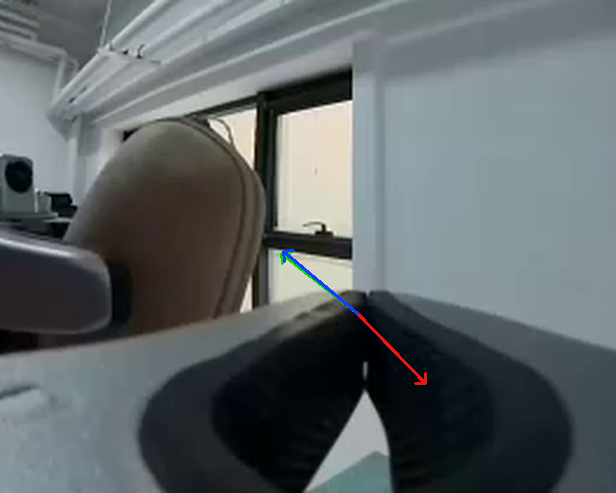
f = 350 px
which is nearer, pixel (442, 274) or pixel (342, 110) pixel (442, 274)
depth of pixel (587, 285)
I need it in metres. approx. 0.87 meters
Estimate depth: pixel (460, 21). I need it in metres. approx. 0.99 meters
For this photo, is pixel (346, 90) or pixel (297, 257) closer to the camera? pixel (346, 90)
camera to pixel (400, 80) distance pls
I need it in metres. approx. 1.20 meters
